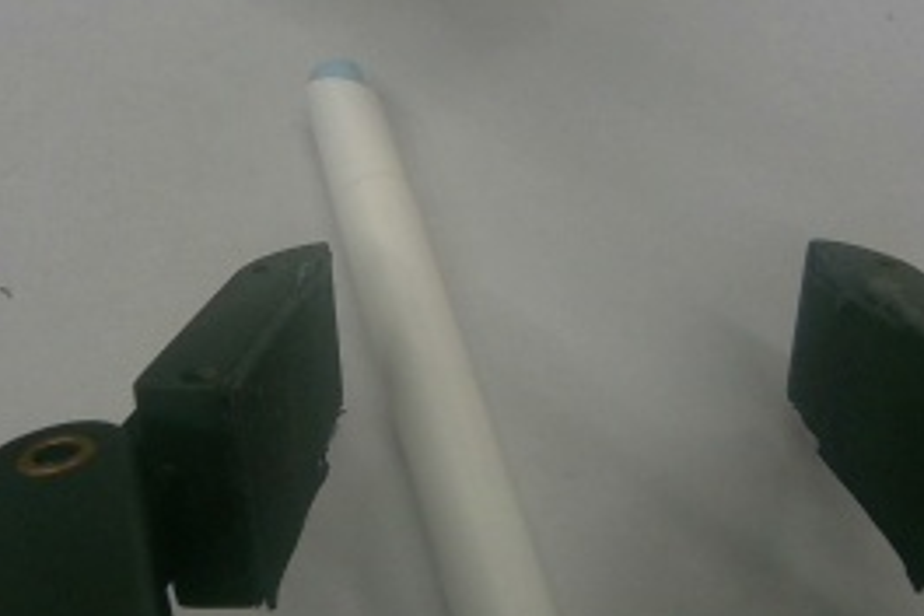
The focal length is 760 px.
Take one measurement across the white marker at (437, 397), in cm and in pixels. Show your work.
Actual size: about 1.3 cm
Edges: (392, 412), (475, 385)
Size in the image = sqrt((475 - 392)^2 + (412 - 385)^2) = 87 px
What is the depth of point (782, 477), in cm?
10.6
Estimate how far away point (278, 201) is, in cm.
13.5
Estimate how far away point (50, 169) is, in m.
0.143
